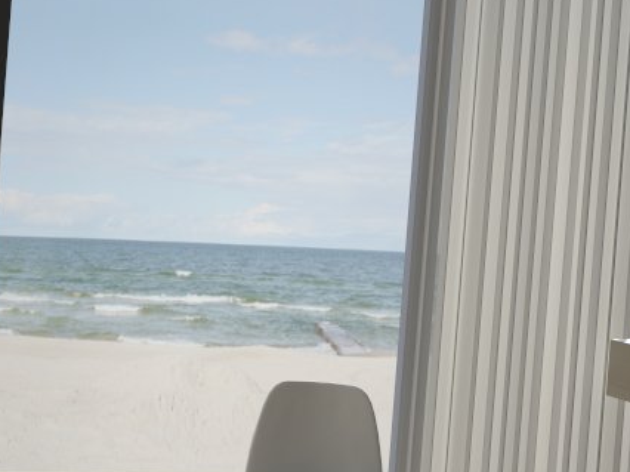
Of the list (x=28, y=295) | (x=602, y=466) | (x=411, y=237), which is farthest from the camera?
(x=28, y=295)

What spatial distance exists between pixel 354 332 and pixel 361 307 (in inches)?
11.4

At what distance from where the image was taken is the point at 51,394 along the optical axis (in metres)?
13.9

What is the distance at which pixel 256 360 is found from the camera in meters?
14.4

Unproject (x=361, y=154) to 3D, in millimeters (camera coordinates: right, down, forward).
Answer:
(513, -900, 14424)

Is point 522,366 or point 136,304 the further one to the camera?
point 136,304

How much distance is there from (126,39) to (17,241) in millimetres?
2420

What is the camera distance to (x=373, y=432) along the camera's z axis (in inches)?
138

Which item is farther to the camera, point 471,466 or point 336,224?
point 336,224

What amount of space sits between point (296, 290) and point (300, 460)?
10.9 metres

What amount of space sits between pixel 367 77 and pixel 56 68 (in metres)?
3.37

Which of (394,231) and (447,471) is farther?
(394,231)

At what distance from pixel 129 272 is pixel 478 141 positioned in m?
10.4

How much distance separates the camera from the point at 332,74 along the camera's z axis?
14.3 m

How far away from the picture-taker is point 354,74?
14345 millimetres

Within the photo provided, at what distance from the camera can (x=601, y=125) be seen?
4168 mm

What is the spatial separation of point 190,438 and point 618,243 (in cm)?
1052

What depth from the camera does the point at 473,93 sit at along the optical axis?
389 centimetres

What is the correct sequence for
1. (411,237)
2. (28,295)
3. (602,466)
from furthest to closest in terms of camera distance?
(28,295) → (602,466) → (411,237)

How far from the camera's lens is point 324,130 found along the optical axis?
47.0 feet

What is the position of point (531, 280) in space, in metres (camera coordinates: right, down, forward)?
(0.66, 0.13, 4.04)

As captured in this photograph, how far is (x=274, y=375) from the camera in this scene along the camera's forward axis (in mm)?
14445

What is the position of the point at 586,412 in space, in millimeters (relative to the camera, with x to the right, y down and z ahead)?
(860, 555, 4214)
